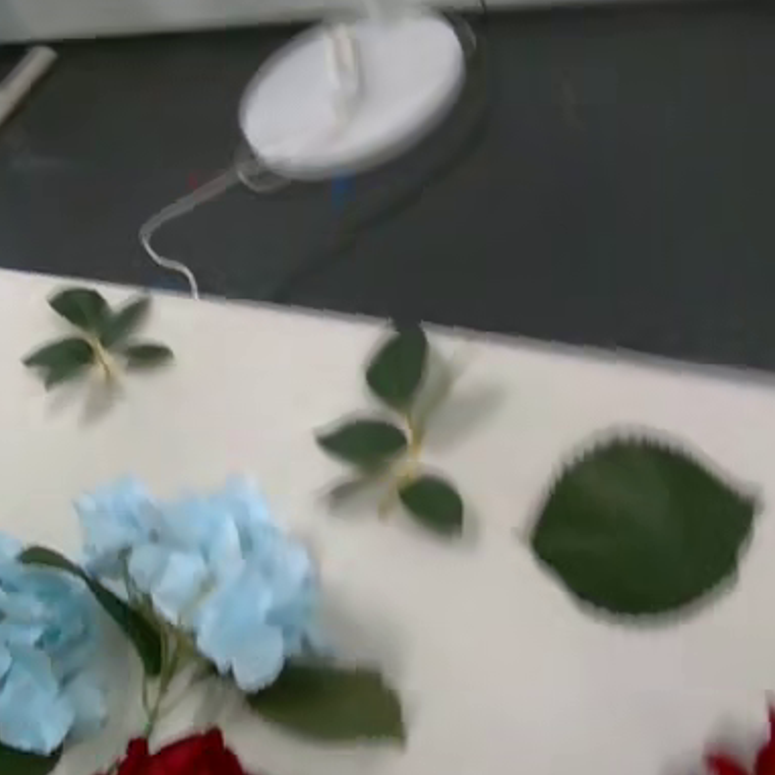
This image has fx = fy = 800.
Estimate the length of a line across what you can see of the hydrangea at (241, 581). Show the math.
Real span ≈ 12.7 cm
Edges: (117, 484), (316, 639)
Span in the image = sqrt((316 - 117)^2 + (639 - 484)^2) = 252 px
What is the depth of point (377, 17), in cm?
194.1
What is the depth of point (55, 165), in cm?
225.5
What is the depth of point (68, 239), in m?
2.048
